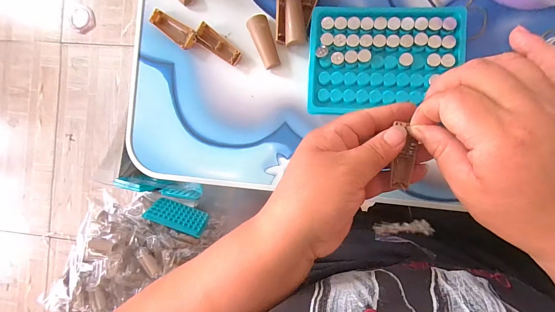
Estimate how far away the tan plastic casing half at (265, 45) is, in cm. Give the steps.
Edge pixels: (253, 15), (276, 67)
Real span: about 5.5 cm
Apparent span = sqrt((276 - 253)^2 + (67 - 15)^2) = 57 px
Focal length: about 280 px
Distance = focal length * real span / apparent span = 280 * 5.5 / 57 = 27.0 cm
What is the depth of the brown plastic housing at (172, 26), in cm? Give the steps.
Edge pixels: (150, 17), (194, 43)
Real span: about 5.2 cm
Apparent span = sqrt((194 - 150)^2 + (43 - 17)^2) = 51 px
Distance = focal length * real span / apparent span = 280 * 5.2 / 51 = 28.5 cm
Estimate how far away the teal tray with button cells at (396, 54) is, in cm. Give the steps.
Edge pixels: (308, 60), (465, 60)
Real span: about 14.3 cm
Apparent span = 465 - 308 = 157 px
Distance = focal length * real span / apparent span = 280 * 14.3 / 157 = 25.5 cm
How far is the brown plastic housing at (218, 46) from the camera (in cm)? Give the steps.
Edge pixels: (197, 29), (238, 62)
Real span: about 5.2 cm
Apparent span = sqrt((238 - 197)^2 + (62 - 29)^2) = 53 px
Distance = focal length * real span / apparent span = 280 * 5.2 / 53 = 27.5 cm
